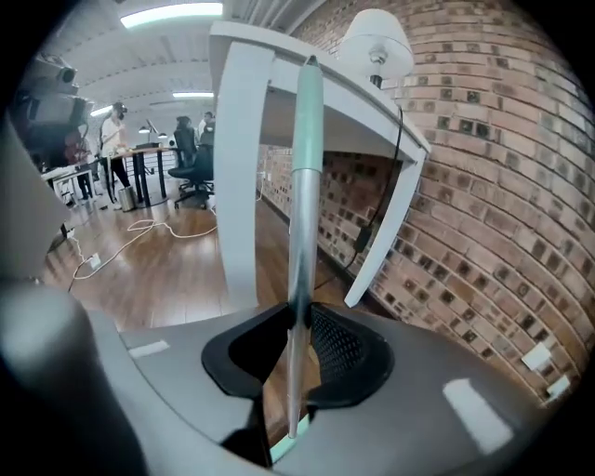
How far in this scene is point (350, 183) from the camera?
0.68 meters

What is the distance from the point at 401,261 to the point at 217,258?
3.262 feet

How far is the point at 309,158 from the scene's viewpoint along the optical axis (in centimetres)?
9.0

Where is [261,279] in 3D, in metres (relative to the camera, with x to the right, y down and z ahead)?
(-0.212, 0.255, 0.744)

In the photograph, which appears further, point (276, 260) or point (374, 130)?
point (276, 260)

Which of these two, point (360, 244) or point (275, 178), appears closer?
point (360, 244)

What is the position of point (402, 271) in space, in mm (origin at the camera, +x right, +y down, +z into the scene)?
(412, 154, 477)

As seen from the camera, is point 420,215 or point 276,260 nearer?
point 420,215

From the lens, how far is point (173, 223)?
1.07 meters

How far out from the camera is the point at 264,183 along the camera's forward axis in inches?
74.42

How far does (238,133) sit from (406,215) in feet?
1.86

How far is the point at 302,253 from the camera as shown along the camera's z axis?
0.320 ft

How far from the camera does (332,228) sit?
2.736 feet

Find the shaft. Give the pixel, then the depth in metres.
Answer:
(302, 186), 0.093 metres

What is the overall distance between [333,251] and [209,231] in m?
1.01

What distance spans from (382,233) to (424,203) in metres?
0.19

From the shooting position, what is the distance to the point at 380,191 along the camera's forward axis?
53.3 centimetres

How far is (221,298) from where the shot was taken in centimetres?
58.6
